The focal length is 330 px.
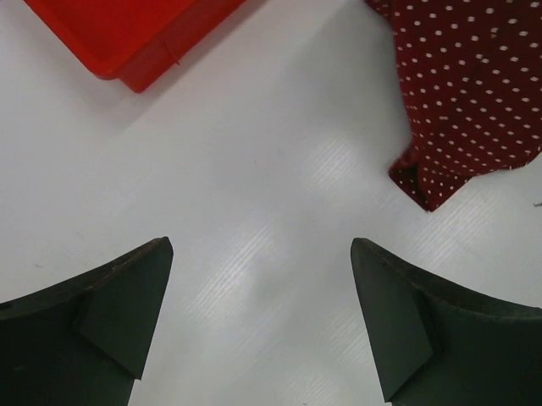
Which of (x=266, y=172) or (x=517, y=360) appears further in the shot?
(x=266, y=172)

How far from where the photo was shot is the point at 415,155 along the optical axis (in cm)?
33.3

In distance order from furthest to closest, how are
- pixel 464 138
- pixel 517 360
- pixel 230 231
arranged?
pixel 230 231 > pixel 464 138 > pixel 517 360

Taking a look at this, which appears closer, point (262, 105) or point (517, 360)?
point (517, 360)

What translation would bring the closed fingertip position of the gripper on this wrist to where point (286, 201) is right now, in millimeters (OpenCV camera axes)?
(20, -23, 203)

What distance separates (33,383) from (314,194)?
30.4 cm

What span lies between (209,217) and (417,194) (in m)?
0.220

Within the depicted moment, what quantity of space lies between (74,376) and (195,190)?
0.290 m

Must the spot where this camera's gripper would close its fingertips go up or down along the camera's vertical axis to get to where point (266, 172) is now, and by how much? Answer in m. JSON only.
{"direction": "up", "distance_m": 0.055}

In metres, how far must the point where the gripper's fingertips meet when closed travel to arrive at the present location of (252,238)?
0.200

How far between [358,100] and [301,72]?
7.2cm

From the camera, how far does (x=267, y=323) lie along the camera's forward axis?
33.5 cm

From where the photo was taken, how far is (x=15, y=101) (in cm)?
38.7

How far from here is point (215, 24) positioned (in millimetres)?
380

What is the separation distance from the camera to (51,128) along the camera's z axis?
0.380m

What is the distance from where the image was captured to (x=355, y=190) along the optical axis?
35.0cm

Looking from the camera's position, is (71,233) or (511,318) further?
(71,233)

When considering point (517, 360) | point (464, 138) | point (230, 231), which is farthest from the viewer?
point (230, 231)

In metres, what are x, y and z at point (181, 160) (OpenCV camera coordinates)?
(-0.101, -0.053, 0.366)

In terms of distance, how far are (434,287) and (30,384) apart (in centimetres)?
9.5

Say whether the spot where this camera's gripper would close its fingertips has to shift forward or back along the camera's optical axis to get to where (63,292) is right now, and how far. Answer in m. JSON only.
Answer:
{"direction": "back", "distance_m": 0.064}

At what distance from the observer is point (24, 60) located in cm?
39.5

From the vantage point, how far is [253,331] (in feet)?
1.096

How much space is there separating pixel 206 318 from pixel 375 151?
0.250 meters

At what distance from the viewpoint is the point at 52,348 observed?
0.229ft

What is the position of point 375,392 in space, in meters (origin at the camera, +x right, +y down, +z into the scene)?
(0.100, 0.181, 0.320)

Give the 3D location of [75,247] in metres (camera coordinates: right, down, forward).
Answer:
(-0.214, 0.043, 0.356)
